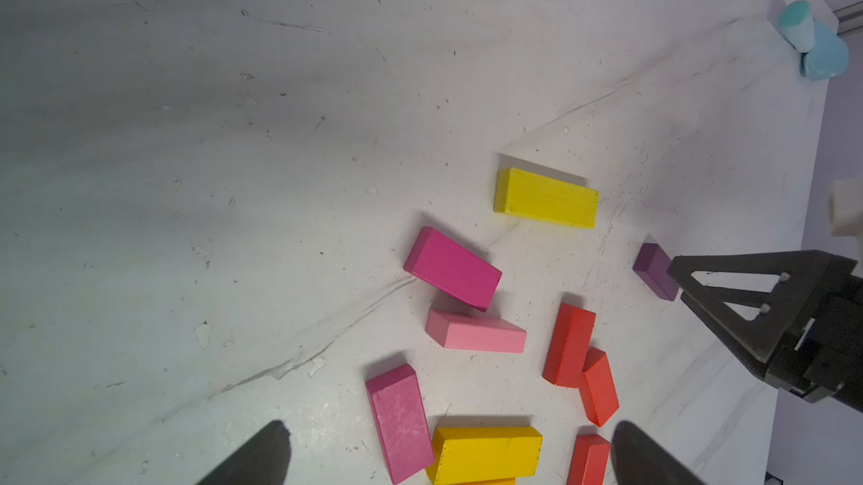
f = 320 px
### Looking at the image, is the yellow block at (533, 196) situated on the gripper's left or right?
Going by the photo, right.

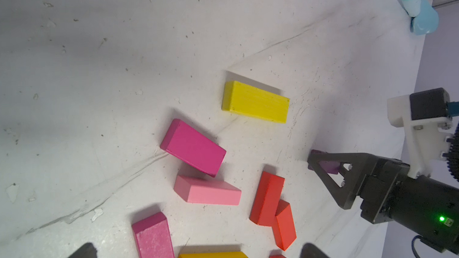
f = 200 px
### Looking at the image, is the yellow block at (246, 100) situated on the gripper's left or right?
Going by the photo, right.

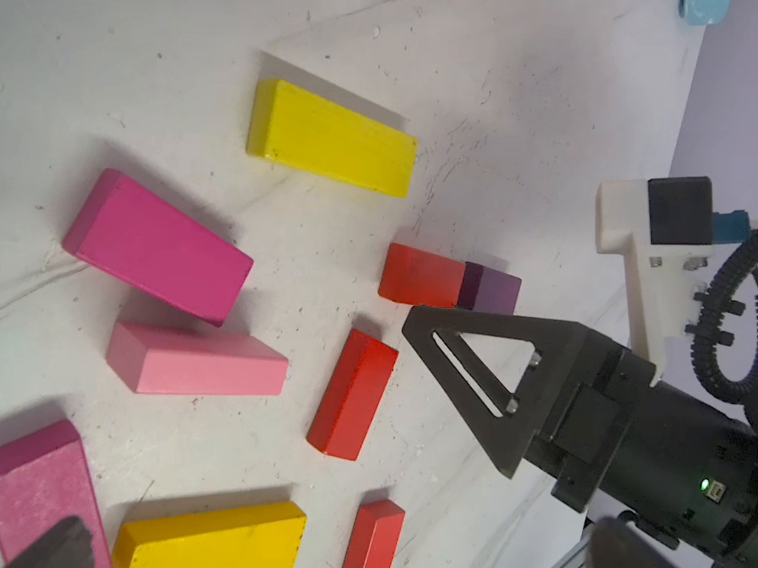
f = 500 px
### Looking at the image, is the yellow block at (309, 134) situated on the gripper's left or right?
Going by the photo, left.

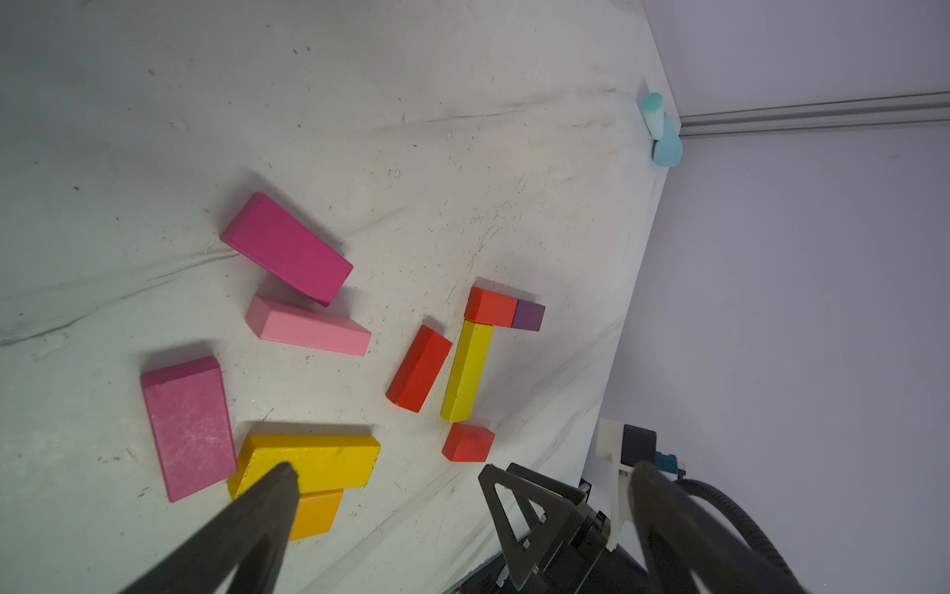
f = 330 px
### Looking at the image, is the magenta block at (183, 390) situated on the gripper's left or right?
Going by the photo, left.

